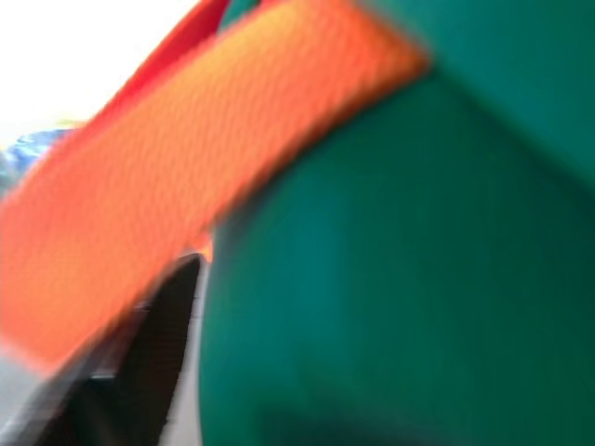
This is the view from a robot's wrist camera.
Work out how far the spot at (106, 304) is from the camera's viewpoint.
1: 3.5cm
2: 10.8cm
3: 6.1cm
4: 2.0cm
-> 3
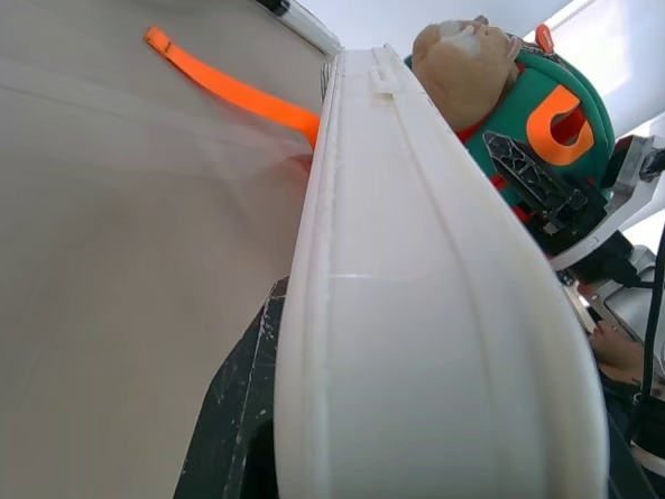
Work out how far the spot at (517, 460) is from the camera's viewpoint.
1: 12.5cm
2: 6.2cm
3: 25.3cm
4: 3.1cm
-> 2
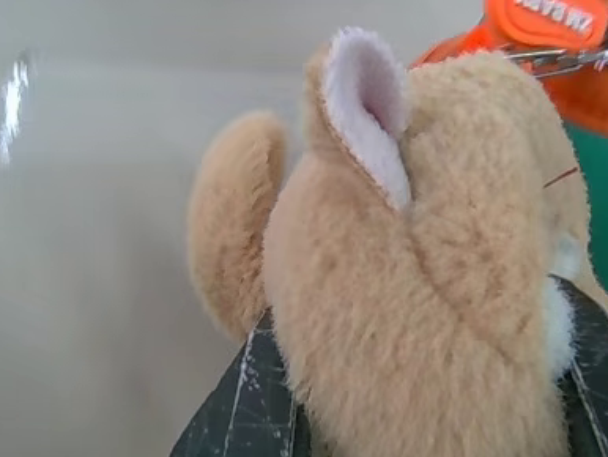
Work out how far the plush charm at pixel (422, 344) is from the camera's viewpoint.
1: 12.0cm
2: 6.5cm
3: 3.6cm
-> 2
